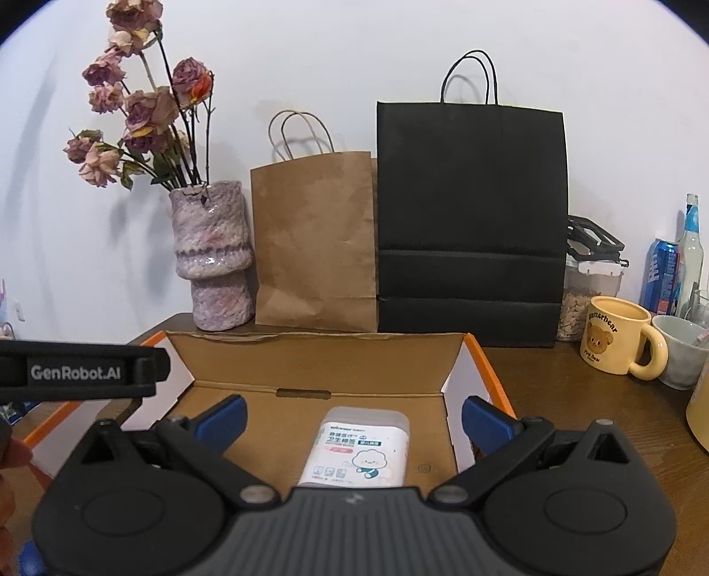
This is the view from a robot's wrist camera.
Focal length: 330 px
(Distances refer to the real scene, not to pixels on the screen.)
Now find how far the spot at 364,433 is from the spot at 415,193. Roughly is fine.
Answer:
They're about 31 centimeters apart.
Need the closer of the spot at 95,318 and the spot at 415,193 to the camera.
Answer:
The spot at 415,193.
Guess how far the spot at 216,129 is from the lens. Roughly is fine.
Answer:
The spot at 216,129 sits about 51 centimeters away.
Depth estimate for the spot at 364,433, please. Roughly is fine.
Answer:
It's roughly 22 centimeters from the lens.
